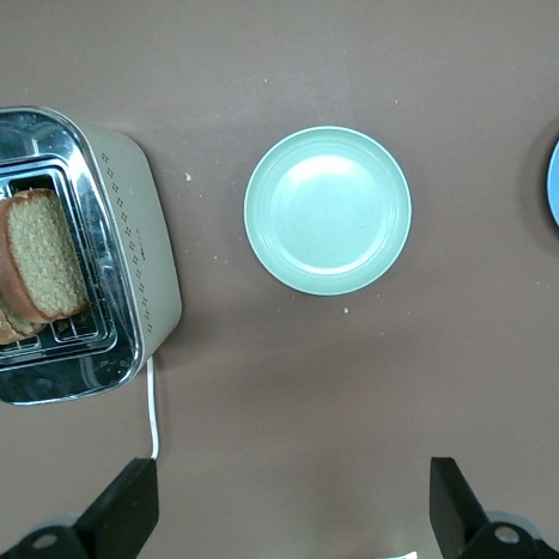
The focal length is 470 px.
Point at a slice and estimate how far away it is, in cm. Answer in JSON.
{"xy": [29, 245], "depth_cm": 35.6}
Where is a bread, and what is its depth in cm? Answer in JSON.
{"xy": [5, 328], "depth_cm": 35.9}
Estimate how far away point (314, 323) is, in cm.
60.2
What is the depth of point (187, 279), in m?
0.577
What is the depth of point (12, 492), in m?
0.621
